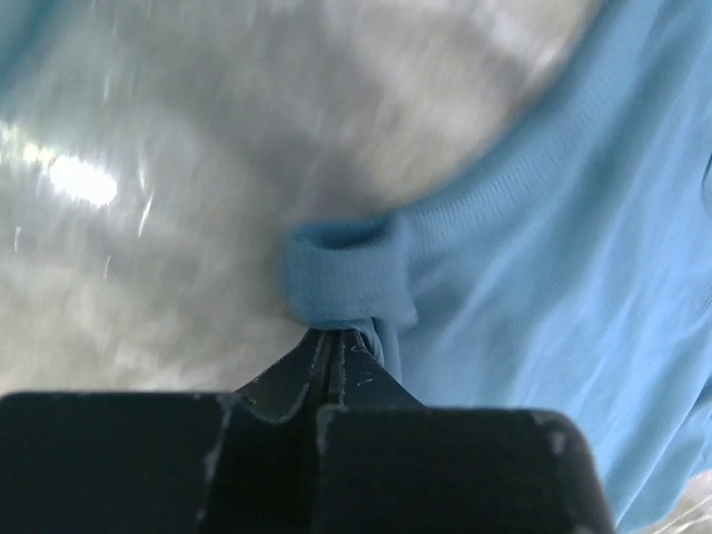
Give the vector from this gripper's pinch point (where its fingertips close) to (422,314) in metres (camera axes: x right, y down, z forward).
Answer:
(0.032, 0.000, 0.020)

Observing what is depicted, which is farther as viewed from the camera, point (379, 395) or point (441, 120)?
point (441, 120)

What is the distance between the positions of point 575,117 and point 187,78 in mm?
118

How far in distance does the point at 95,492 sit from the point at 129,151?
0.325 ft

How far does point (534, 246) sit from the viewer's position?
0.548ft

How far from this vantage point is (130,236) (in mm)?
119

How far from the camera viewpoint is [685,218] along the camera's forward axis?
0.177 meters

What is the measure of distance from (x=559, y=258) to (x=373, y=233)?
79mm

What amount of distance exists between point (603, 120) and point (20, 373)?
202 mm

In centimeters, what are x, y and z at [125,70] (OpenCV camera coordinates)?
(-5.3, -4.6, 10.0)

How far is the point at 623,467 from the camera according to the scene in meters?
0.277

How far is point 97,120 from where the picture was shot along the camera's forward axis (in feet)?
0.340

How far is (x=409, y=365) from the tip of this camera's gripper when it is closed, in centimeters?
4.7

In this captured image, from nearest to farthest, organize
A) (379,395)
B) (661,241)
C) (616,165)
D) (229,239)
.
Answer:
(379,395), (229,239), (616,165), (661,241)

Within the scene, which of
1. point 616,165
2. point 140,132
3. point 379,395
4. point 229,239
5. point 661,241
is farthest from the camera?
point 661,241

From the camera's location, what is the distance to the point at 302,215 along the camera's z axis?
131 millimetres

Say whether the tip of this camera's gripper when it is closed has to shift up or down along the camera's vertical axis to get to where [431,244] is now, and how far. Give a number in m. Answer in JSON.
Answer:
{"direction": "up", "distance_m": 0.027}

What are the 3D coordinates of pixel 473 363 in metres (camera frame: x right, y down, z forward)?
(0.052, 0.041, 0.190)

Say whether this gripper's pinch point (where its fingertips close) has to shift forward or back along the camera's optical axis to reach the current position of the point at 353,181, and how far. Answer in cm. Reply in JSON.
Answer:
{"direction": "back", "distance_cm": 1.9}

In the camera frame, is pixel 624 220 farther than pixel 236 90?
Yes

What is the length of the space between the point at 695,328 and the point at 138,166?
0.842ft

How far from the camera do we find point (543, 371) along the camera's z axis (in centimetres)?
20.4

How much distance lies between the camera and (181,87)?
10.5 centimetres

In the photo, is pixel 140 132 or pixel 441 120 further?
pixel 441 120

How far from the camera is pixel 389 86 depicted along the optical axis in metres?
0.120

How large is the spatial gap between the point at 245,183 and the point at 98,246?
0.043m

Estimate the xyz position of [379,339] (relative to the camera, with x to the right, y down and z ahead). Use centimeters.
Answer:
(0.9, 2.6, 16.2)
